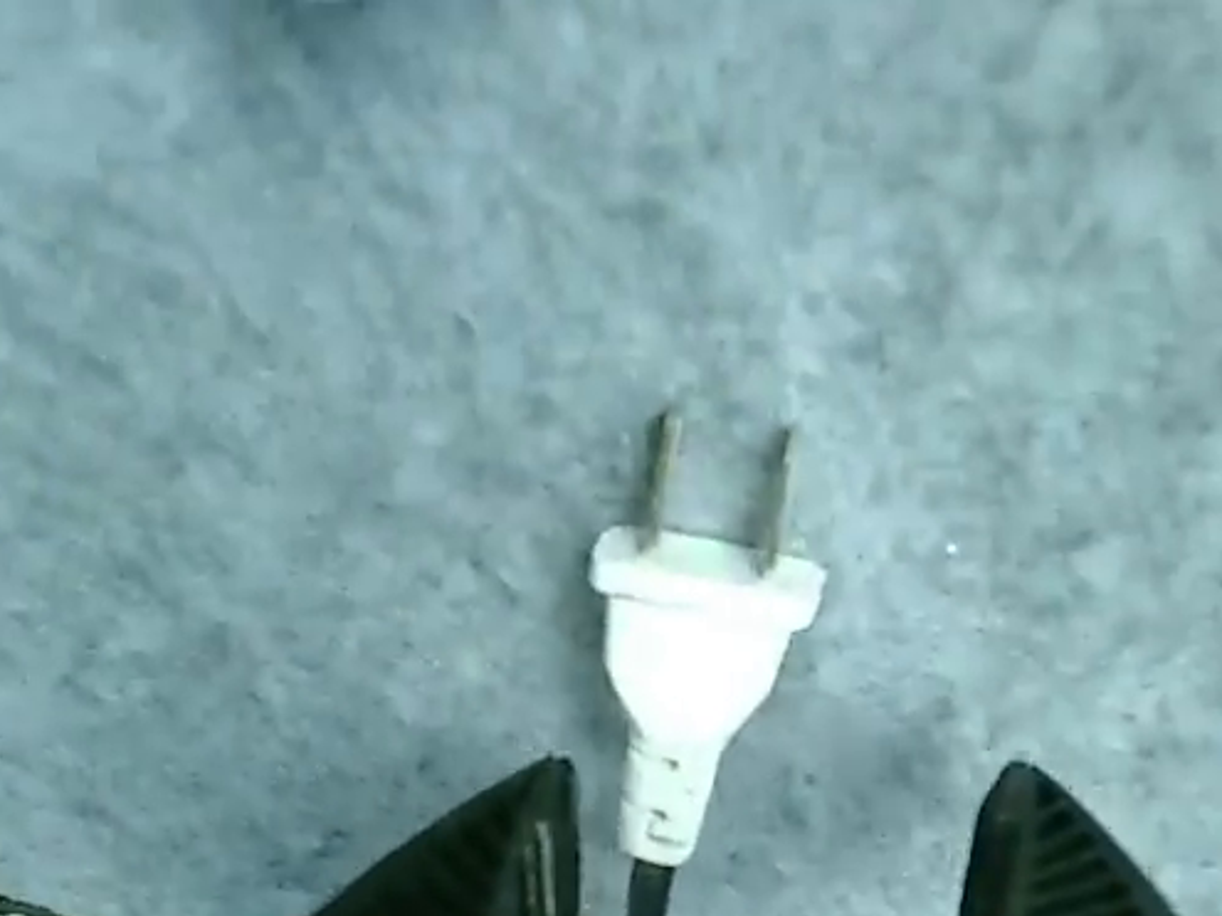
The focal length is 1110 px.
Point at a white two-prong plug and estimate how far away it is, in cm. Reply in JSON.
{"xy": [702, 611], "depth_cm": 11.5}
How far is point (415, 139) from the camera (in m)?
0.102
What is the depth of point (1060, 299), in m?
0.099
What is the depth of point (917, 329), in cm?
10.3
